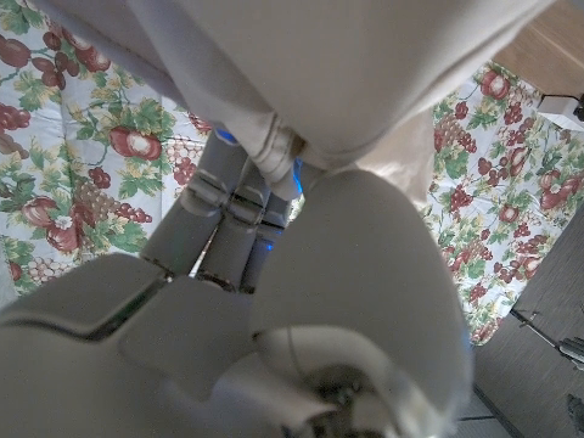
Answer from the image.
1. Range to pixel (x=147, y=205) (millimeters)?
619 mm
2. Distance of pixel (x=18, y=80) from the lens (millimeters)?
493 mm
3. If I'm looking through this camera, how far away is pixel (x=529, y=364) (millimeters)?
1640 mm
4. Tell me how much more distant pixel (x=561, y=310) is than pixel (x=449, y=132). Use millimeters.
816 mm
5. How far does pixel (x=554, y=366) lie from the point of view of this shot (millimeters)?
1544 mm
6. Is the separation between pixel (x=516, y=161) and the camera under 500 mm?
no
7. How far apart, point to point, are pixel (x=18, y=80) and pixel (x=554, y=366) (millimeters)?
2498 mm
